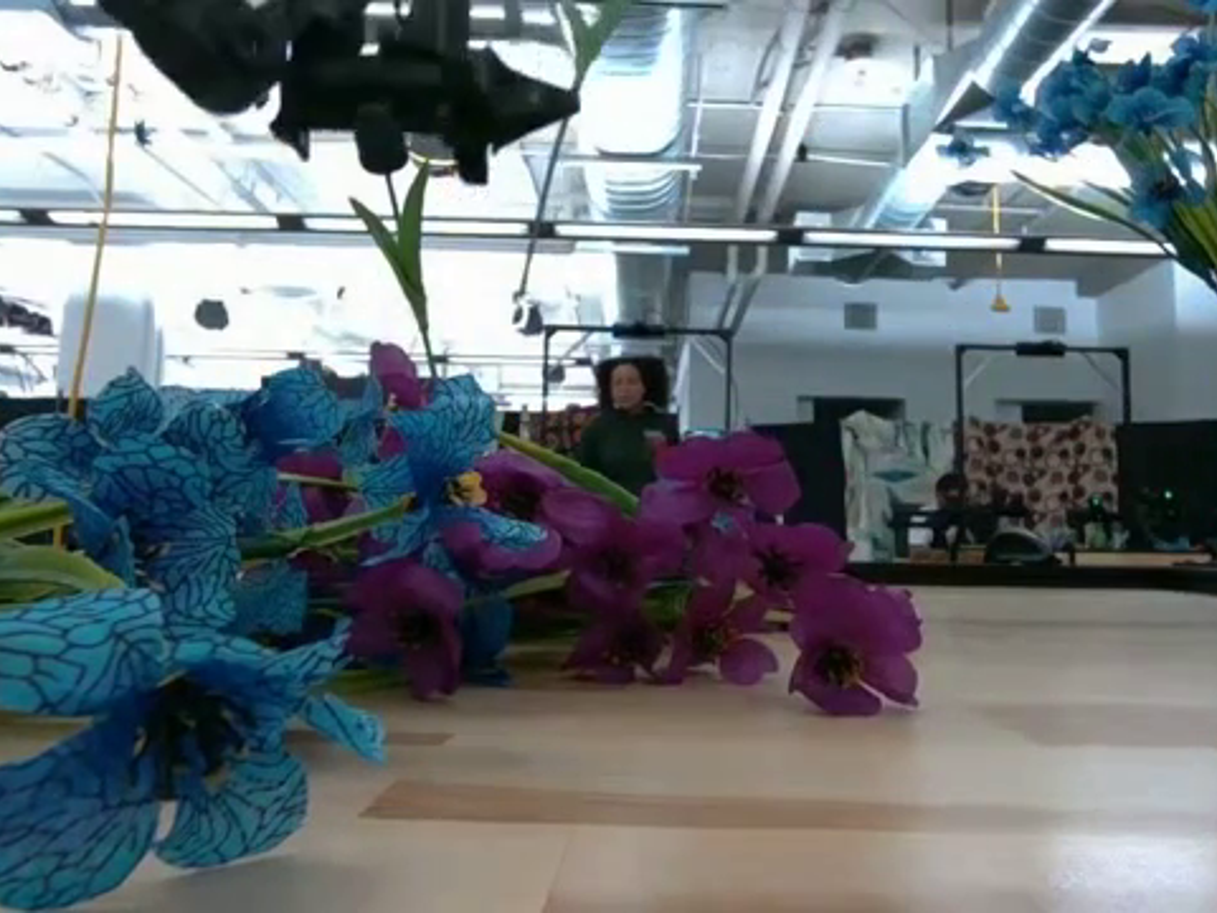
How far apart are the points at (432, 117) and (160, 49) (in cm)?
17.1
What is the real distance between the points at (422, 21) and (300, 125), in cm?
11.5
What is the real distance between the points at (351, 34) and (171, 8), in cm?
13.9
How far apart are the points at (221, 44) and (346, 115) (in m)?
0.090
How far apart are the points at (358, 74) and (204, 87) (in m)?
0.100
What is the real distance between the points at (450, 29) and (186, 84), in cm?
18.5
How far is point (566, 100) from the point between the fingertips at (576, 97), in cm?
1.2
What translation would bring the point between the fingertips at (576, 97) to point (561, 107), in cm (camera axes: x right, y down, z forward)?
-1.1, 1.0, -0.5
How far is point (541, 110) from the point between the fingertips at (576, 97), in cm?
3.4
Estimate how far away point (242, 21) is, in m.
0.529
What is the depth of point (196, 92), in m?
0.556
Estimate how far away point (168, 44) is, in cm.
52.5
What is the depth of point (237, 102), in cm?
56.6
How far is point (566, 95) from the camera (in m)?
0.631
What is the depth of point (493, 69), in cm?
60.7
